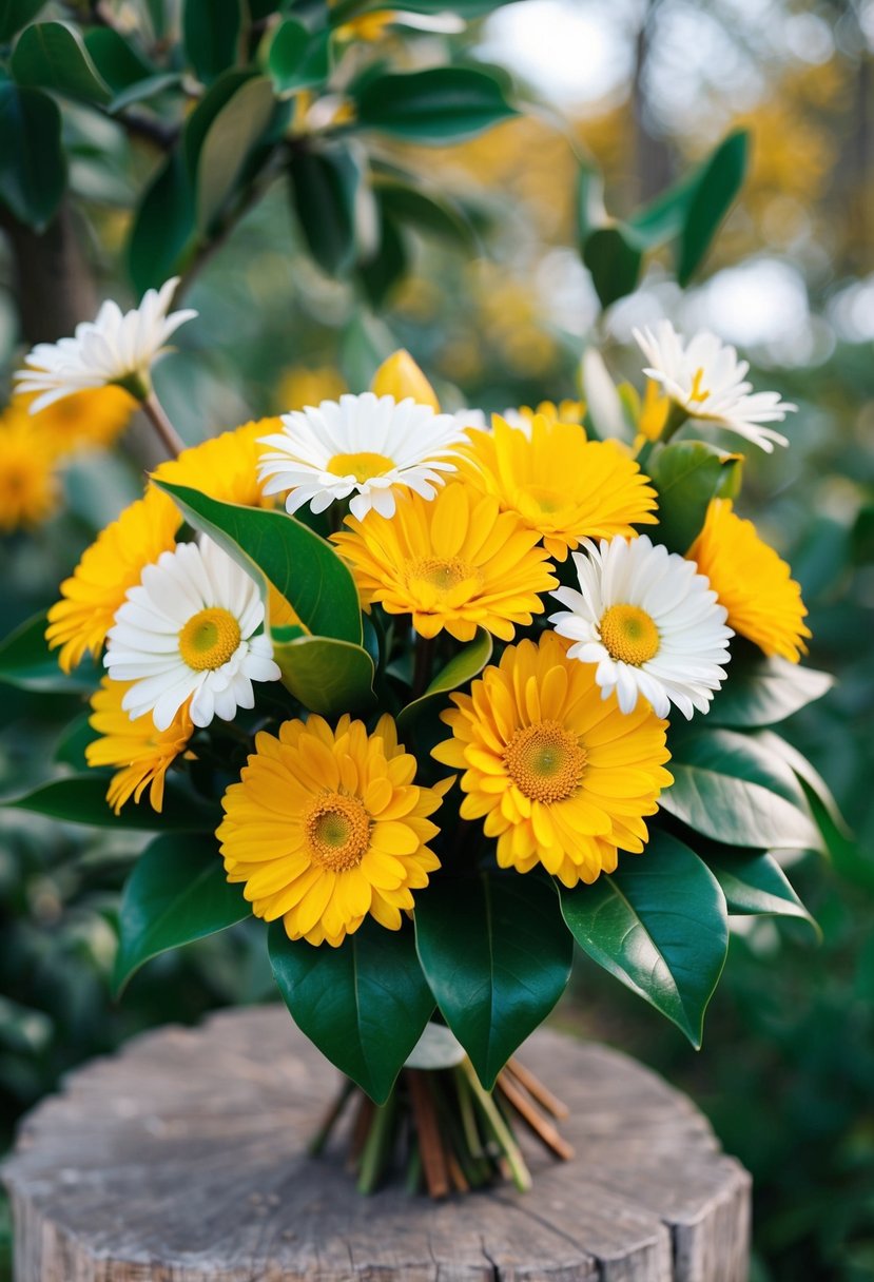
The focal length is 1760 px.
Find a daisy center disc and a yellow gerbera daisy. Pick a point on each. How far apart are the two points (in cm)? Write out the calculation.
Daisy center disc: pixel (545, 761), depth ~ 60.9 cm
Yellow gerbera daisy: pixel (554, 763), depth ~ 60.9 cm
Gap in the image plane ~ 0.3 cm
Depth gap = 60.9 - 60.9 = 0.0 cm
Total distance = sqrt(gap in the image plane**2 + depth gap**2) = sqrt(0.3**2 + 0.0**2) = 0.3 cm
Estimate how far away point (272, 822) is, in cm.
62.2
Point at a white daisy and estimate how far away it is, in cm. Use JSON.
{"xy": [358, 454], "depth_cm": 63.4}
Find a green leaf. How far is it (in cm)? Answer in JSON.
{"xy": [658, 928], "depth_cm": 61.9}
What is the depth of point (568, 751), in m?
0.612
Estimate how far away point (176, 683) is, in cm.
60.8
